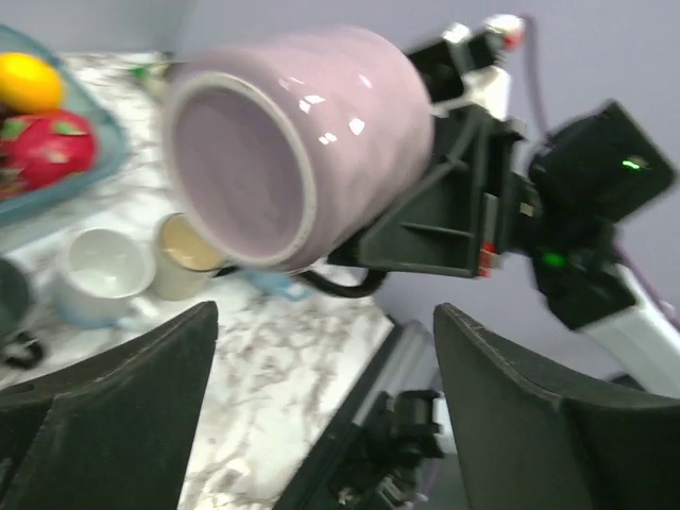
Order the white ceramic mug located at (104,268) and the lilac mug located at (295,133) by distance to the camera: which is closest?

The lilac mug.

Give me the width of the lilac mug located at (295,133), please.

81 millimetres.

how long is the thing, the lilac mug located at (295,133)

120 millimetres.

